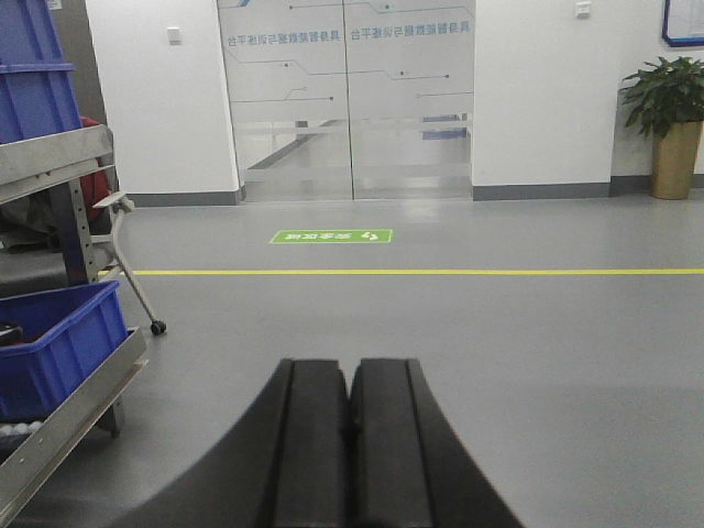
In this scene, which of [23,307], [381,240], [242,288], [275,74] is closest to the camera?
[23,307]

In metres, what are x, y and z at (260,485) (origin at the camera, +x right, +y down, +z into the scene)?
(-0.011, 0.036, 0.080)

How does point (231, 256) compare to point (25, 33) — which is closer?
point (25, 33)

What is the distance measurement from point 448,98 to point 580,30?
92.5 cm

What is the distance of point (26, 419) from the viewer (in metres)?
1.105

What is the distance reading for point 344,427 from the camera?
98mm

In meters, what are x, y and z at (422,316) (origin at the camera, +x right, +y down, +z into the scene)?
(0.345, 0.304, 2.204)

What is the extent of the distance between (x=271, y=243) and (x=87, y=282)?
1864 mm

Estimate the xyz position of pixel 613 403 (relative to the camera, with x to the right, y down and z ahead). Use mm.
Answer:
(802, 471, 1594)

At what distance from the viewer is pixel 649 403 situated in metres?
1.584

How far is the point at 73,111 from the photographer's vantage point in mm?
1219

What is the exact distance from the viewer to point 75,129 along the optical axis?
122.0 centimetres

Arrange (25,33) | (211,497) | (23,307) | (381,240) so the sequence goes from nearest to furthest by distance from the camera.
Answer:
(211,497) < (25,33) < (23,307) < (381,240)

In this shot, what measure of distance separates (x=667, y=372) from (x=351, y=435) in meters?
1.975

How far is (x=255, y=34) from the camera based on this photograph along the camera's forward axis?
12.650ft

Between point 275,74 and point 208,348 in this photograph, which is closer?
point 208,348

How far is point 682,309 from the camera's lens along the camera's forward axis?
2.138 m

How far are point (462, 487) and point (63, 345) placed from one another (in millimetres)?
1232

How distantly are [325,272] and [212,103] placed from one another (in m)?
1.876

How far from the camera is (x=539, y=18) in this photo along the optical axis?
357.0 centimetres

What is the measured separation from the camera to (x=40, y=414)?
1.104 meters

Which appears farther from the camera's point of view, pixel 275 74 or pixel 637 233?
pixel 275 74

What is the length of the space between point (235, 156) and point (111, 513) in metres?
3.096
